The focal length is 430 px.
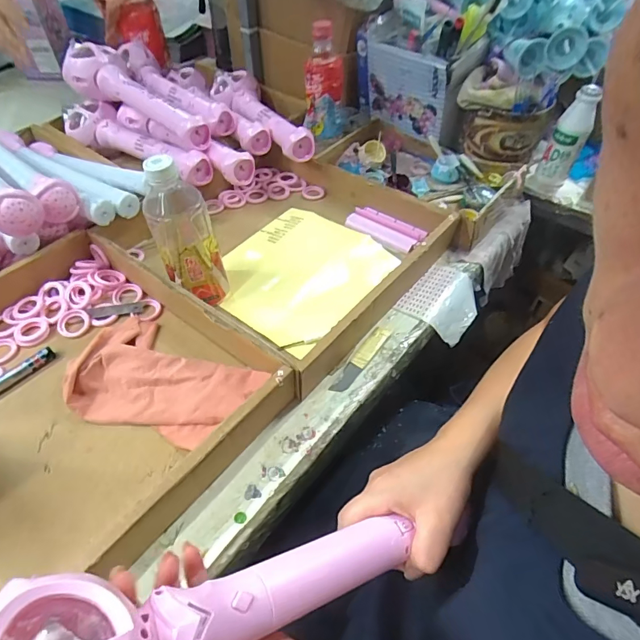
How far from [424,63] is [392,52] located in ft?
0.239

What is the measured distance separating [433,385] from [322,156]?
598 millimetres

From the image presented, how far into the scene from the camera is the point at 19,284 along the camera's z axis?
20.72 inches

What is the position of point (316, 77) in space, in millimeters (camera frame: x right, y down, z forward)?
(-7, -393, 705)

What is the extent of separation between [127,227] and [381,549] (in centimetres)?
52.2

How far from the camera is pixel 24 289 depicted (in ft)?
1.754

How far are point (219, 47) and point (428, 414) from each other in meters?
0.980

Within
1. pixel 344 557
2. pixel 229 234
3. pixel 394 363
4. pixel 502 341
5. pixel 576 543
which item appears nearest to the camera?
pixel 576 543

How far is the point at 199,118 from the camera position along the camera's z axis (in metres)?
0.631

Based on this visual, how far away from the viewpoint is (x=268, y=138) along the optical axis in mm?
702

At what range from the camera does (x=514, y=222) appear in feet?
2.243

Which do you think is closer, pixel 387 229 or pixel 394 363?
pixel 394 363

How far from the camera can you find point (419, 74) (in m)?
0.707

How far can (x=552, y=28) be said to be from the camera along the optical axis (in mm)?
699

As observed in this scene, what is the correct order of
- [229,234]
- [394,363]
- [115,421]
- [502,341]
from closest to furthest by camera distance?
[115,421] → [394,363] → [229,234] → [502,341]

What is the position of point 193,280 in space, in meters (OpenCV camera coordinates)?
(-0.152, -0.047, 0.509)

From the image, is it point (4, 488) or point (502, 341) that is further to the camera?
point (502, 341)

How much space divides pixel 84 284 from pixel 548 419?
0.534 metres

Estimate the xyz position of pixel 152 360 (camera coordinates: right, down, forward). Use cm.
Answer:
(-18.4, 4.5, 46.2)

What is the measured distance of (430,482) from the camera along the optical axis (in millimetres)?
321

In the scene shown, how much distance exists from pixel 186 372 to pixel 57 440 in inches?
5.59

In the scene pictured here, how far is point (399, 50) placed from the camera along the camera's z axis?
2.353 feet

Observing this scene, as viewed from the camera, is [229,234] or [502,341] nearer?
[229,234]
